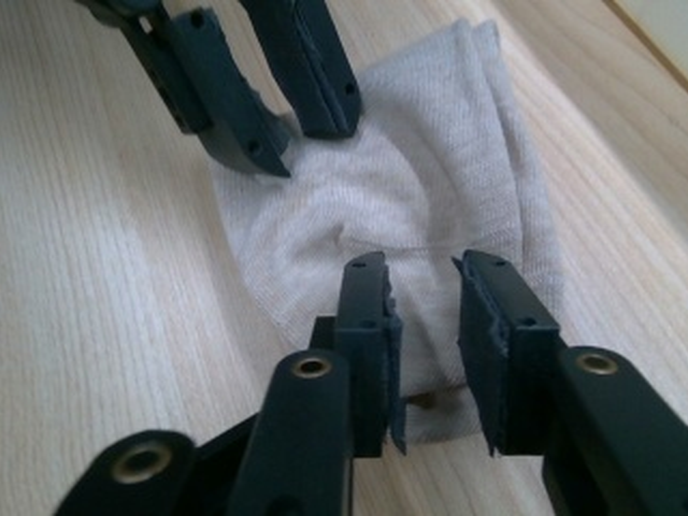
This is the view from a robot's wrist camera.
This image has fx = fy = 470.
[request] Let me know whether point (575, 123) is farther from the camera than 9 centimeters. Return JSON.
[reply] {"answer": true}
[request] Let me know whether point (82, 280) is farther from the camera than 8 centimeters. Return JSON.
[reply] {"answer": true}
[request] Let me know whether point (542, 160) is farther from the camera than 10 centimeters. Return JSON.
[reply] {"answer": true}
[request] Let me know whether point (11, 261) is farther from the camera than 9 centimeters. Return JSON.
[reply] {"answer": true}
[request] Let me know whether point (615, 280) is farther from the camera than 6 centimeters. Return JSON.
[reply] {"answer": true}
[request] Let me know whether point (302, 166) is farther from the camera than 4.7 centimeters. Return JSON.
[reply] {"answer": true}
